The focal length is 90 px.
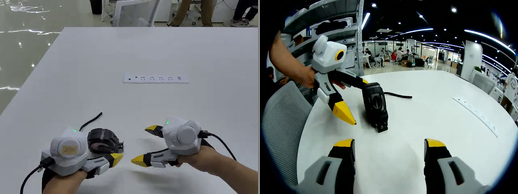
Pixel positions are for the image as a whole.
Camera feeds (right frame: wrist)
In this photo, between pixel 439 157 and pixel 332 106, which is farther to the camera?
pixel 332 106

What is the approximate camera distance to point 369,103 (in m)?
0.167

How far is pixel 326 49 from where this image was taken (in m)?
0.110

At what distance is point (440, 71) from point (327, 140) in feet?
3.308

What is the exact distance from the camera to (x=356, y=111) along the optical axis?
234mm

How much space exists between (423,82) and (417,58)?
4.738 meters

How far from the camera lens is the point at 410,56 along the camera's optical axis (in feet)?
14.495

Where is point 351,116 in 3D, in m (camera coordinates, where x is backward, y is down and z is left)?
(-0.132, 0.028, 0.065)

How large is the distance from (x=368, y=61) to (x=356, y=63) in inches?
122.24

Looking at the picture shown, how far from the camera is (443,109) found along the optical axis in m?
0.242

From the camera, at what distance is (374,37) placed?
15.836ft

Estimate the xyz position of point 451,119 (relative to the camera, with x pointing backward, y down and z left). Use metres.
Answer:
(-0.200, 0.056, -0.181)

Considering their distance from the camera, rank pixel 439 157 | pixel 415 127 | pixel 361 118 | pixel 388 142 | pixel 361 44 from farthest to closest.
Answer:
pixel 361 44
pixel 361 118
pixel 415 127
pixel 388 142
pixel 439 157

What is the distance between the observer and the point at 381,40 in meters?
5.085

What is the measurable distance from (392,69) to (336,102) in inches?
155.22

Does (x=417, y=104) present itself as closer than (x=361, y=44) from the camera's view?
Yes

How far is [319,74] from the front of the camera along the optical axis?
0.127m
